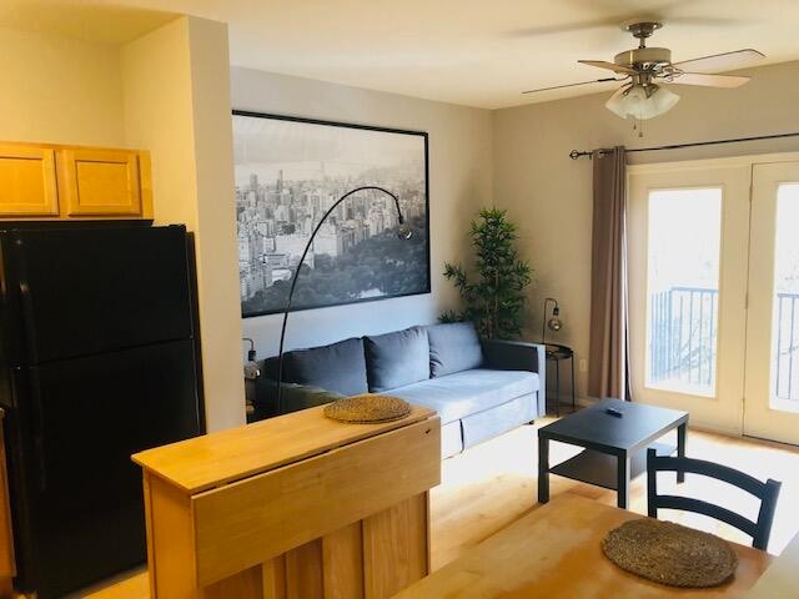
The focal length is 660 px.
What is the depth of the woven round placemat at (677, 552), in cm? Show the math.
Opposite edges: (603, 538), (735, 571)
True size ≈ 32.4 cm
Size in pixels = √((735 − 603)² + (571 − 538)²) = 136 px
Distance = focal length × true size ÷ size in pixels = 660 × 32.4 ÷ 136 = 157.2 cm
